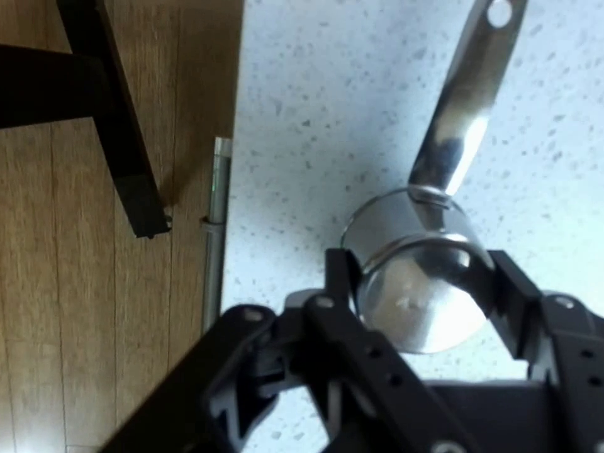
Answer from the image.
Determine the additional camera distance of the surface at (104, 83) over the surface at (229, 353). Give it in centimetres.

79.3cm

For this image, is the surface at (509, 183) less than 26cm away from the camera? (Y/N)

Y

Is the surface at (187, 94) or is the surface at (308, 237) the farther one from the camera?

the surface at (187, 94)

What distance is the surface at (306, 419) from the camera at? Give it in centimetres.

21.3cm

